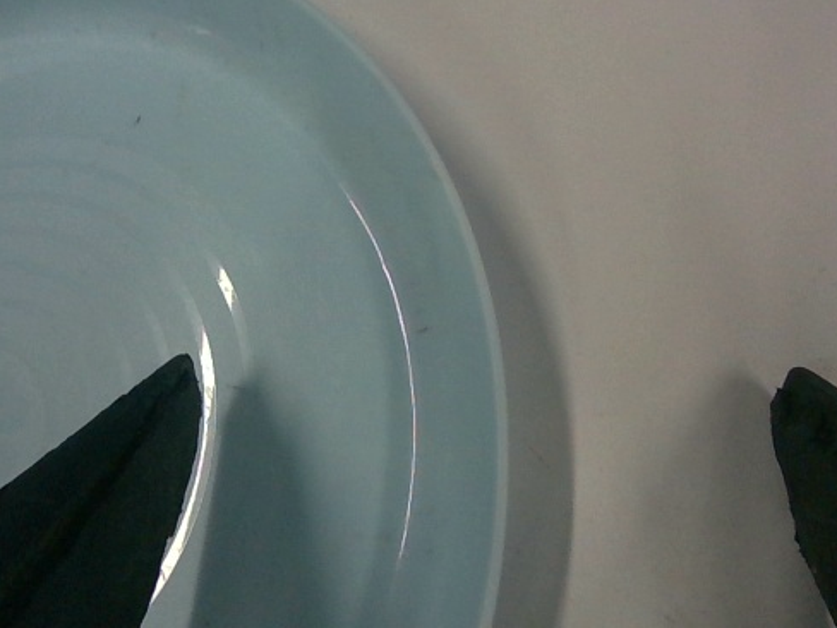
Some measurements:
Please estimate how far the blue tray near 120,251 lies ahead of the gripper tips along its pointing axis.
0.024 m
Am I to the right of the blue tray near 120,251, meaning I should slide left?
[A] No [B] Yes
B
